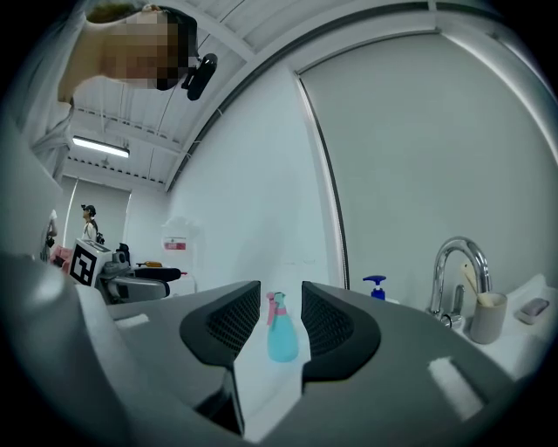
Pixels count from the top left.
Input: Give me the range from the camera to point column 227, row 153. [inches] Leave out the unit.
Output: 36.7
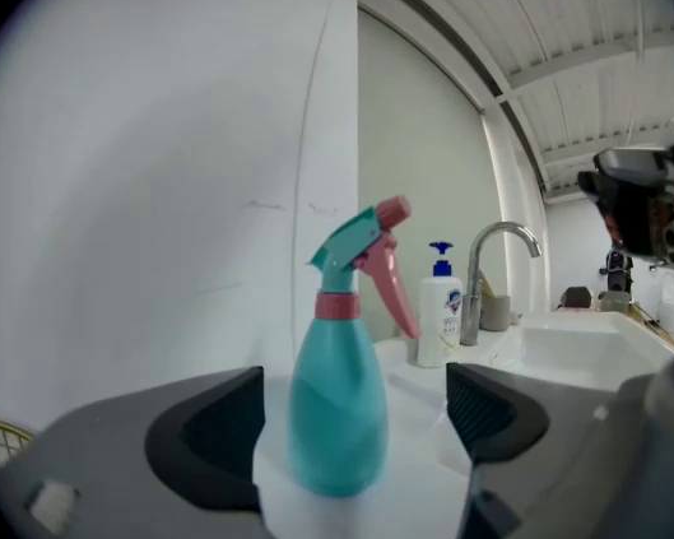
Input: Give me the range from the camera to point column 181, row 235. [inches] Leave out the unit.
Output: 7.3
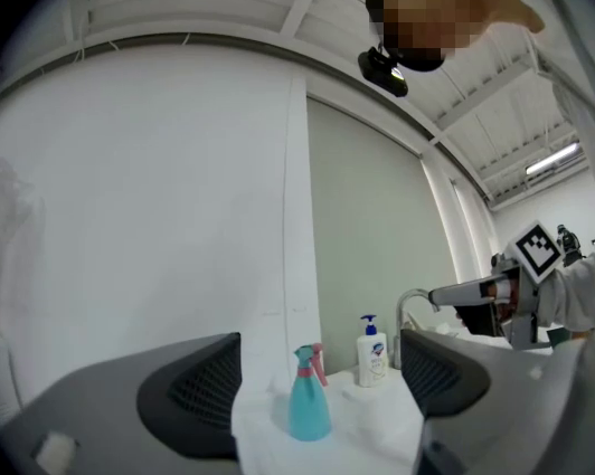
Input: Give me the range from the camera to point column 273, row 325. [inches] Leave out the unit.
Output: 15.3
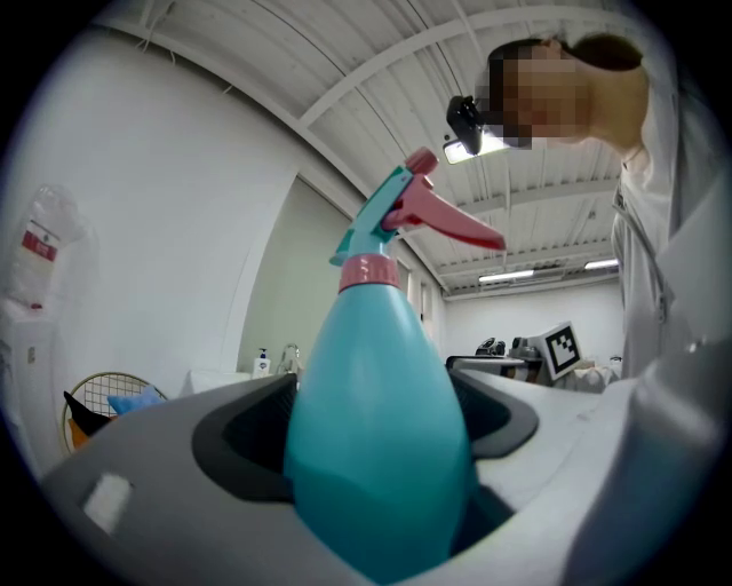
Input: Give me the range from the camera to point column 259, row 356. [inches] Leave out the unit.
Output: 39.8
